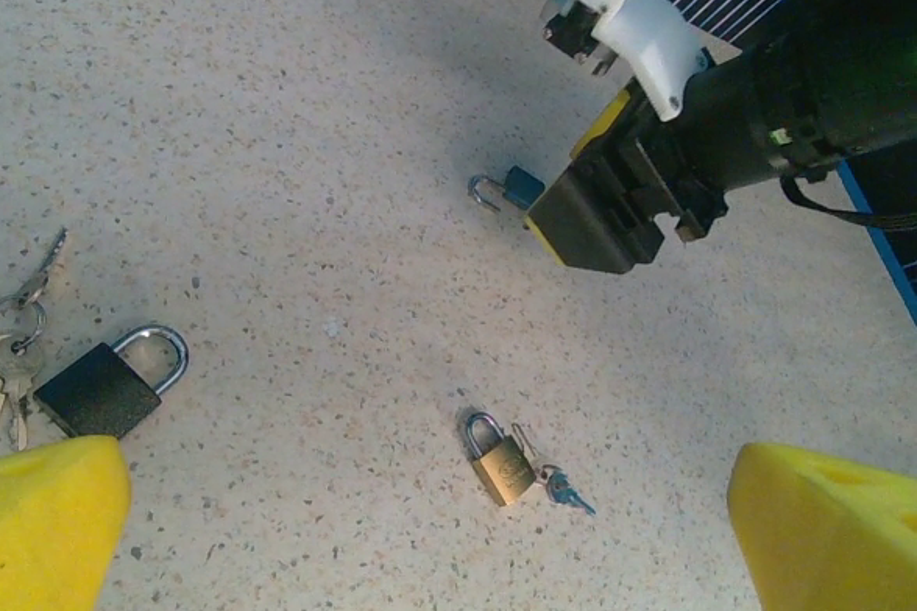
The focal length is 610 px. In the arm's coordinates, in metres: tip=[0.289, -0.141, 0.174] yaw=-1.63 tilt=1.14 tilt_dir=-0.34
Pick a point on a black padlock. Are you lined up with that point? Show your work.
Black padlock: pixel (103, 384)
Going straight down, the gripper lands at: (187, 567)
Gap right in the image ≈ -0.044 m
Gap up in the image ≈ 0.055 m
Image right, in the arm's axes = (cos(yaw), sin(yaw)) = (cos(-1.63), sin(-1.63)) = (-0.059, -0.998)
Image up, in the arm's axes = (-sin(yaw), cos(yaw)) = (0.998, -0.059)
Move = gap right · image right + gap up · image up = -0.044 · (-0.059, -0.998) + 0.055 · (0.998, -0.059) = (0.057, 0.041) m
New position = tip + move = (0.289, -0.141) + (0.057, 0.041) = (0.346, -0.100) m
Distance to move = √(0.057² + 0.041²) = 0.070 m
Lined up (within 0.02 m)? 0.070 ≥ 0.02, so no
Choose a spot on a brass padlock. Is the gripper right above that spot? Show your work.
Brass padlock: pixel (501, 459)
Going straight down, the gripper lands at: (187, 567)
Gap right in the image ≈ 0.130 m
Gap up in the image ≈ 0.054 m
Image right, in the arm's axes = (cos(yaw), sin(yaw)) = (cos(-1.63), sin(-1.63)) = (-0.059, -0.998)
Image up, in the arm's axes = (-sin(yaw), cos(yaw)) = (0.998, -0.059)
Move = gap right · image right + gap up · image up = 0.130 · (-0.059, -0.998) + 0.054 · (0.998, -0.059) = (0.046, -0.133) m
New position = tip + move = (0.289, -0.141) + (0.046, -0.133) = (0.335, -0.274) m
Distance to move = √(0.046² + (-0.133)²) = 0.141 m
Lined up (within 0.02 m)? 0.141 ≥ 0.02, so no
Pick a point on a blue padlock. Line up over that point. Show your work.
Blue padlock: pixel (521, 189)
Going straight down, the gripper lands at: (187, 567)
Gap right in the image ≈ 0.155 m
Gap up in the image ≈ 0.224 m
Image right, in the arm's axes = (cos(yaw), sin(yaw)) = (cos(-1.63), sin(-1.63)) = (-0.059, -0.998)
Image up, in the arm's axes = (-sin(yaw), cos(yaw)) = (0.998, -0.059)
Move = gap right · image right + gap up · image up = 0.155 · (-0.059, -0.998) + 0.224 · (0.998, -0.059) = (0.214, -0.168) m
New position = tip + move = (0.289, -0.141) + (0.214, -0.168) = (0.503, -0.309) m
Distance to move = √(0.214² + (-0.168)²) = 0.272 m
Lined up before the move (within 0.02 m)? 0.272 ≥ 0.02, so no
